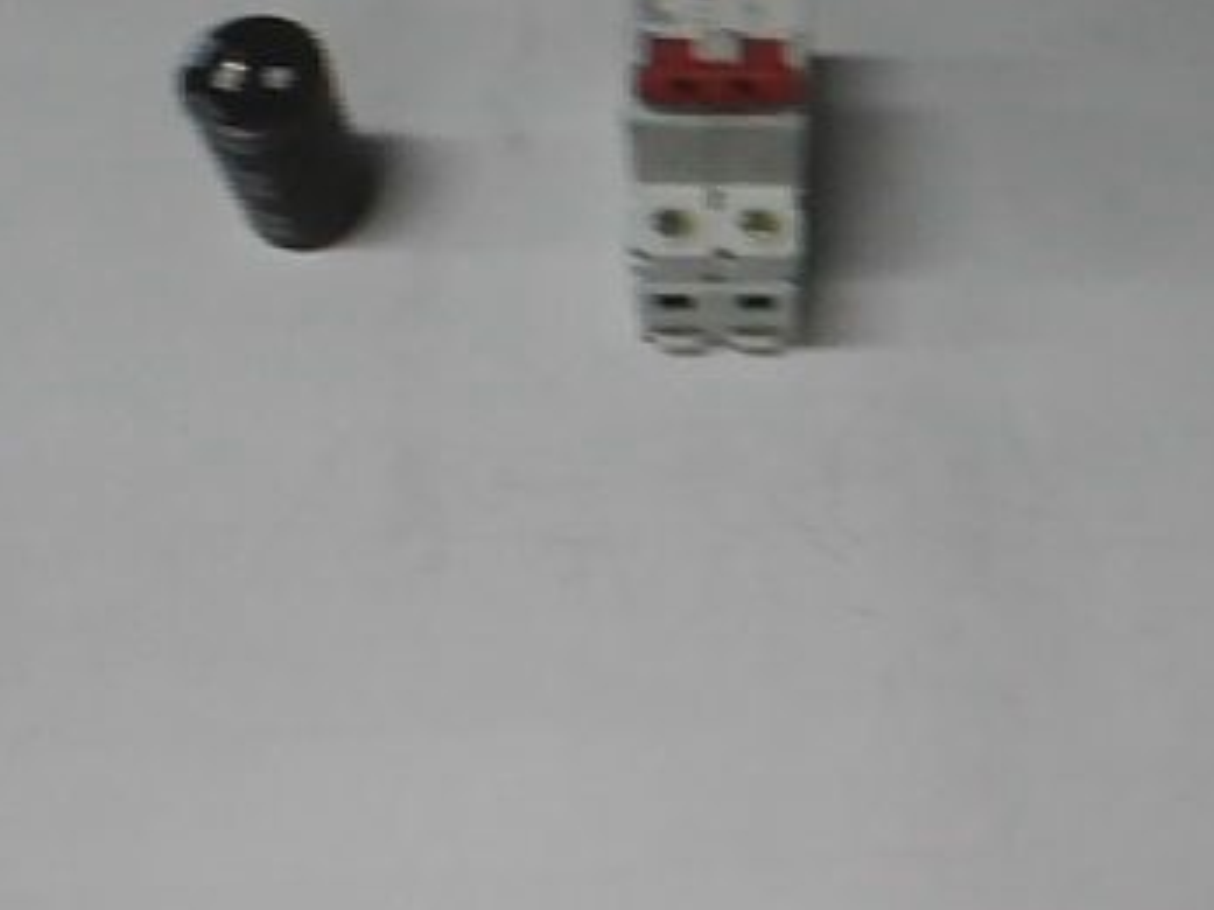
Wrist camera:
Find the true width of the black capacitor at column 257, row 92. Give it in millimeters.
28 mm
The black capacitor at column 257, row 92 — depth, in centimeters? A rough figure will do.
35 cm
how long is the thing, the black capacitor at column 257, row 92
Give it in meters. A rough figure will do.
0.05 m
